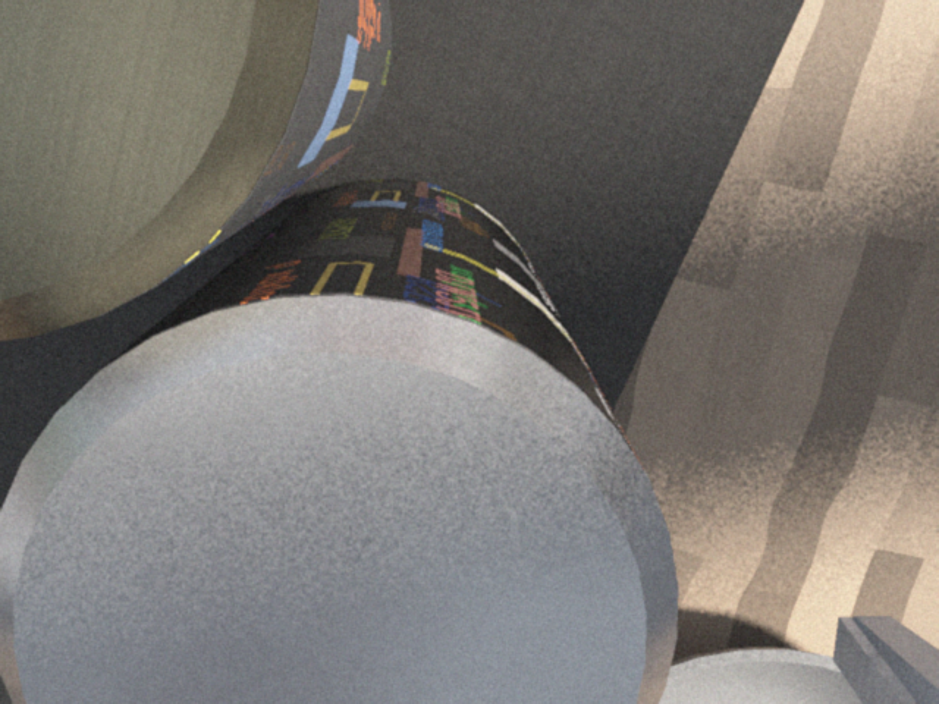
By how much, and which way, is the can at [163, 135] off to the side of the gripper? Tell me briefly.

Roughly 1.2 cm to the left.

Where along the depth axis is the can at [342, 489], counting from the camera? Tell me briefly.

7.9 cm, roughly.

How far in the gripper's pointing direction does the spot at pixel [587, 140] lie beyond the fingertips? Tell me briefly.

It's 10.5 cm.

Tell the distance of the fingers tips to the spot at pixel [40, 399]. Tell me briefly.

Approximately 13.2 cm.

